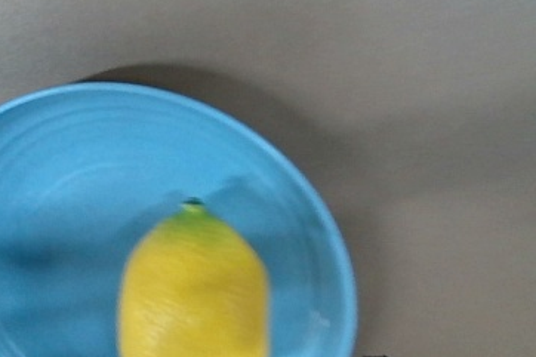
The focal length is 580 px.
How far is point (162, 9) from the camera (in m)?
0.239
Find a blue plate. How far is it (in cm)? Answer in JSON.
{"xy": [31, 211], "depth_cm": 27.3}
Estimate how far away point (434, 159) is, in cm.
24.5
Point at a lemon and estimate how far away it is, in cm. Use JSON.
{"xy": [193, 341], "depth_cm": 20.8}
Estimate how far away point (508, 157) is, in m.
0.240
